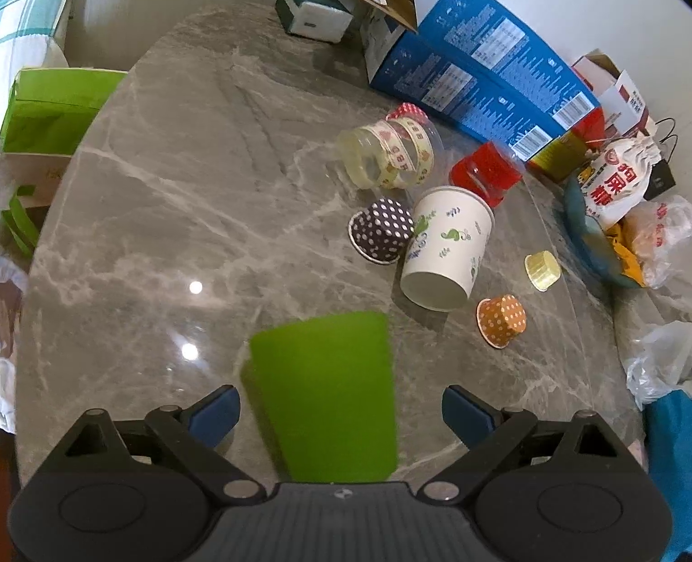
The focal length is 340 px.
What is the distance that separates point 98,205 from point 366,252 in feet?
0.675

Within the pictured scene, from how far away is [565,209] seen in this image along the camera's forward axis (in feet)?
1.597

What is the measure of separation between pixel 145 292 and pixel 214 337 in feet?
0.170

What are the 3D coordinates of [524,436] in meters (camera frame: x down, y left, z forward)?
(0.040, -0.048, 0.074)

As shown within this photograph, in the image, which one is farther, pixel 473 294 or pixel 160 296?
pixel 473 294

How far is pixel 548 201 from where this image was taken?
524 millimetres

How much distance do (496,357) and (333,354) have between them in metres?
0.203

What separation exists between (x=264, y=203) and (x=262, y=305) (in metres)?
0.083

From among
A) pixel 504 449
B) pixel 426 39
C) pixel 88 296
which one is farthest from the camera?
pixel 426 39

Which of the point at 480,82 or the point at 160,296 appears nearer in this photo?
the point at 160,296

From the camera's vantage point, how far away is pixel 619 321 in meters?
0.453

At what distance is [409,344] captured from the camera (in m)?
0.246

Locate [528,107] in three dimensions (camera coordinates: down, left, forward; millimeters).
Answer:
(-269, -274, 409)

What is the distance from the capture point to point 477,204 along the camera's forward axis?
0.816ft

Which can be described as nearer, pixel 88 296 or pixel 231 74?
pixel 88 296

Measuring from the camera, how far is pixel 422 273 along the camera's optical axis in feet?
0.751

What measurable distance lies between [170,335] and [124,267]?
0.055 meters

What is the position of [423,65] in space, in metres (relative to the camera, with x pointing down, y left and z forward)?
(-0.285, -0.100, 0.370)

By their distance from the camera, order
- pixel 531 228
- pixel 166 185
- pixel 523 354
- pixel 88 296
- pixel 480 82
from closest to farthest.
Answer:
pixel 88 296, pixel 166 185, pixel 523 354, pixel 480 82, pixel 531 228

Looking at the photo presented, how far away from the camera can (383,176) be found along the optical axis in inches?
10.51

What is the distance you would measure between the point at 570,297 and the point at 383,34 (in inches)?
17.93

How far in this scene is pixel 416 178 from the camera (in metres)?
0.278

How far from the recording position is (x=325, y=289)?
0.235 meters
